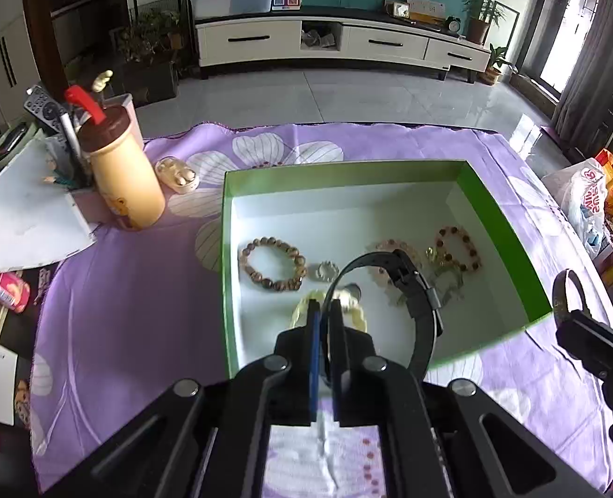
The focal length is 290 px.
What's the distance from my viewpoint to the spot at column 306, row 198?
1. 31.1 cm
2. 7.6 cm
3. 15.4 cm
1.
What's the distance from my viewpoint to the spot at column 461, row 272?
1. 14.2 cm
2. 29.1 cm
2.
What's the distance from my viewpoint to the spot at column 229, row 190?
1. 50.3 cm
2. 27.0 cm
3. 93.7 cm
2.
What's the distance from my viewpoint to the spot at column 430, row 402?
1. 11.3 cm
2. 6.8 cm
2.
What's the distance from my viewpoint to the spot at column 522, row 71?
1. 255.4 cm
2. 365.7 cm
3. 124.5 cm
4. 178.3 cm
4.
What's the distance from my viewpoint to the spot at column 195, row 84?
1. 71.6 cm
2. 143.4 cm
2.
